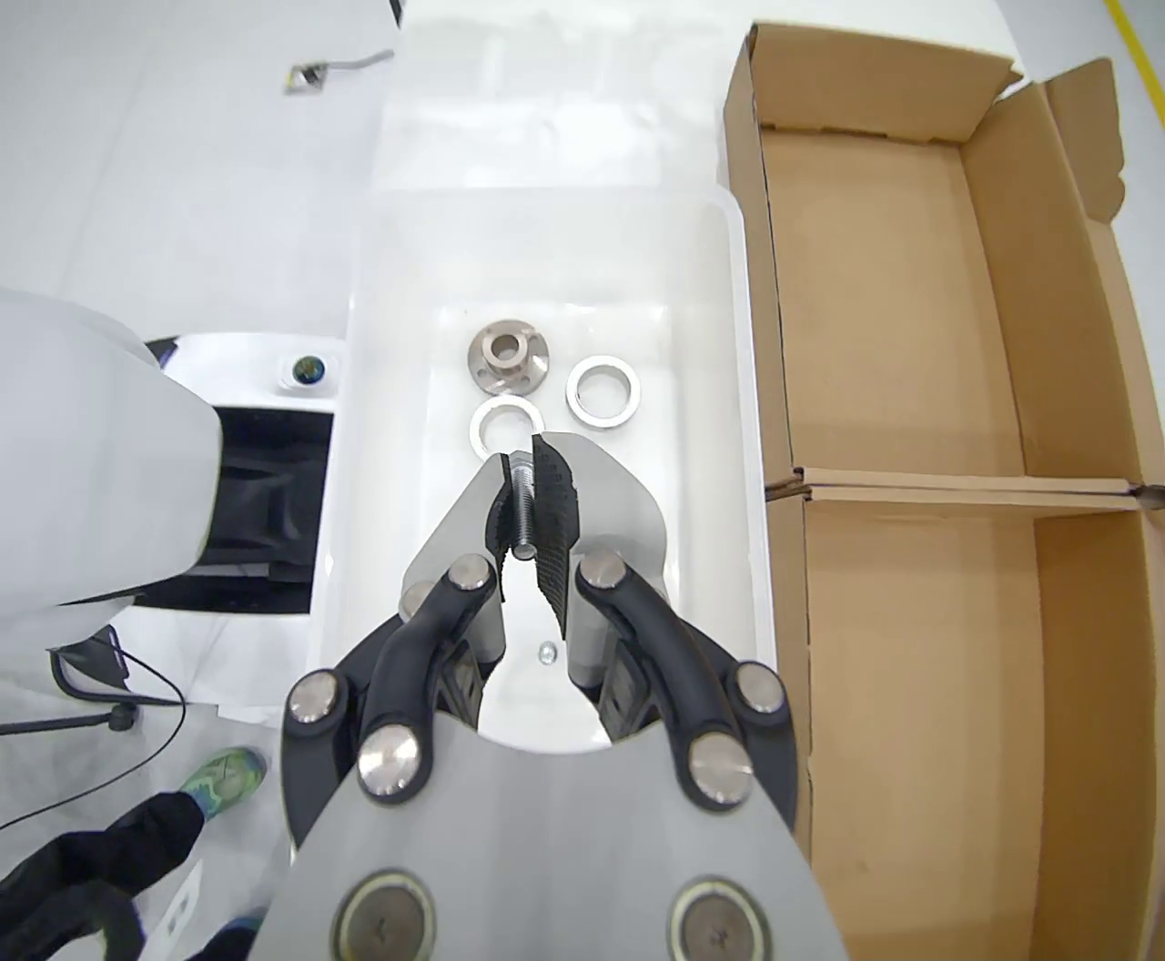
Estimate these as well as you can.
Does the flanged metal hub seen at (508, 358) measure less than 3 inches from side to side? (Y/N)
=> Y
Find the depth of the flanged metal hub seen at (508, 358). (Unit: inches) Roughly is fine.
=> Around 12 inches.
